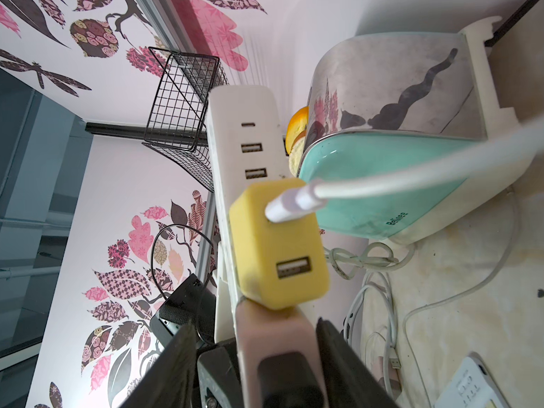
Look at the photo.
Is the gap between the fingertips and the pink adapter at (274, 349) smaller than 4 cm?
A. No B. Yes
B
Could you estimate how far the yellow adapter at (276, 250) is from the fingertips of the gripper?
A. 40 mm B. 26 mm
A
